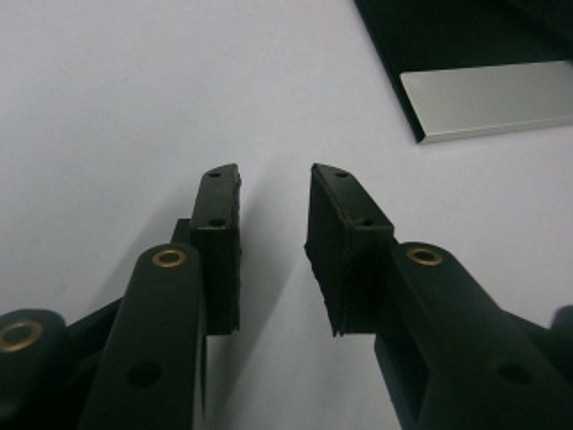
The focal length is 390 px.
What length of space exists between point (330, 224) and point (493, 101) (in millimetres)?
128

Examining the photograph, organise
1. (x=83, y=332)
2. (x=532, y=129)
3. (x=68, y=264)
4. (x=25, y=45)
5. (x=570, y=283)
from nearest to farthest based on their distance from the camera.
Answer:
(x=83, y=332) < (x=68, y=264) < (x=25, y=45) < (x=570, y=283) < (x=532, y=129)

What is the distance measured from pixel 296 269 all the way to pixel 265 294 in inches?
0.51

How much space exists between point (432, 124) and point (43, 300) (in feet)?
0.489

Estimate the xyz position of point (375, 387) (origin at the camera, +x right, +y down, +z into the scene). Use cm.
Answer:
(2.5, 5.0, 11.5)

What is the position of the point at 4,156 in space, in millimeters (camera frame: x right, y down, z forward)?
(-85, -18, 109)

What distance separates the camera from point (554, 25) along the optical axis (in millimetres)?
207

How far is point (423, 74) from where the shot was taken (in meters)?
0.171

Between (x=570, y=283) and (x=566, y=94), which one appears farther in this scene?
(x=566, y=94)

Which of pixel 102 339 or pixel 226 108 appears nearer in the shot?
pixel 102 339

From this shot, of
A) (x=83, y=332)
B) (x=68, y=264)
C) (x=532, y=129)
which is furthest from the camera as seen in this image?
(x=532, y=129)

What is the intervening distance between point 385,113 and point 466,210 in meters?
0.048

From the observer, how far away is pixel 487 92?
0.179 meters

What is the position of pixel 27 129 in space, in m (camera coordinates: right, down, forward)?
(-0.081, -0.027, 0.114)

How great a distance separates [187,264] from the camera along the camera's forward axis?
0.071 m

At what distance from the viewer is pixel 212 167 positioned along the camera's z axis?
0.128 meters

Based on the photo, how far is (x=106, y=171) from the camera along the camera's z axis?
0.382 feet

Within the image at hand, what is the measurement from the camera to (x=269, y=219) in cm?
12.7

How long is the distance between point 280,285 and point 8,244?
0.257ft

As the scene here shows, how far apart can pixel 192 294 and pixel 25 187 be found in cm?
7.9

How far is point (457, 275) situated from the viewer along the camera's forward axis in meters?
0.073

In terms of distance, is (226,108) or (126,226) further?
(226,108)

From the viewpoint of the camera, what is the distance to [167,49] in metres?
0.141
